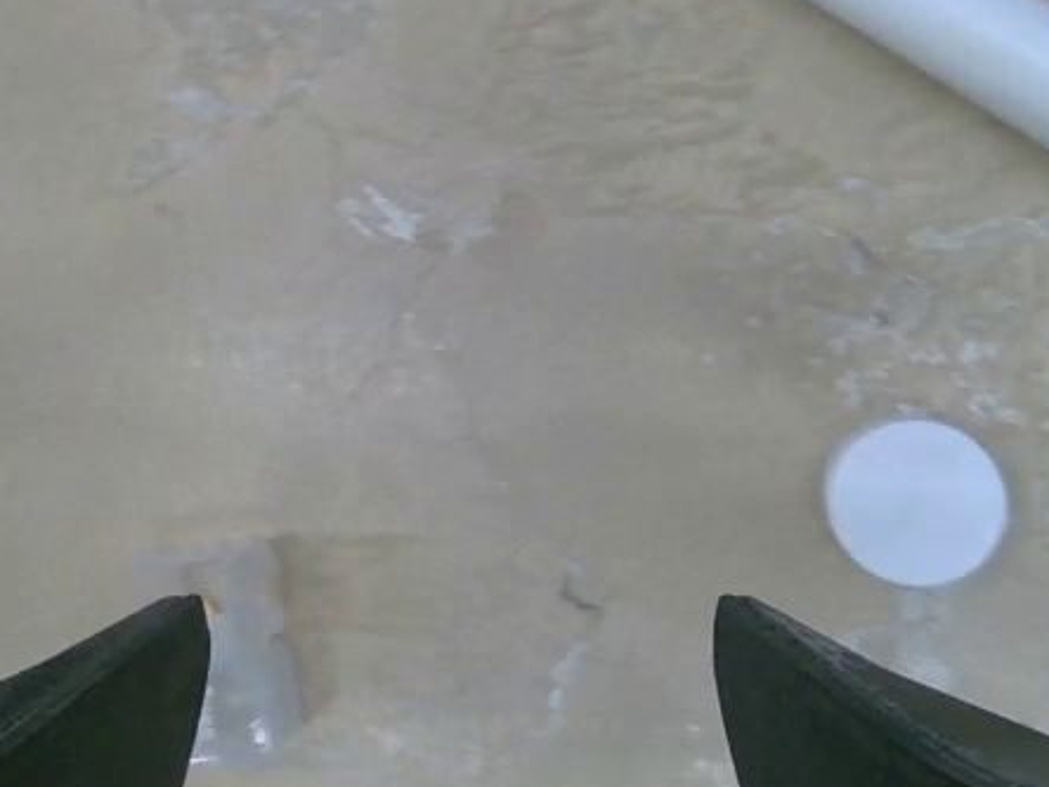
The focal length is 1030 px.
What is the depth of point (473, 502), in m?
0.28
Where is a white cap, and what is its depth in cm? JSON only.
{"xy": [920, 502], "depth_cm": 23.7}
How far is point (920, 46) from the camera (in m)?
0.23
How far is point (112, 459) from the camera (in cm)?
31.1
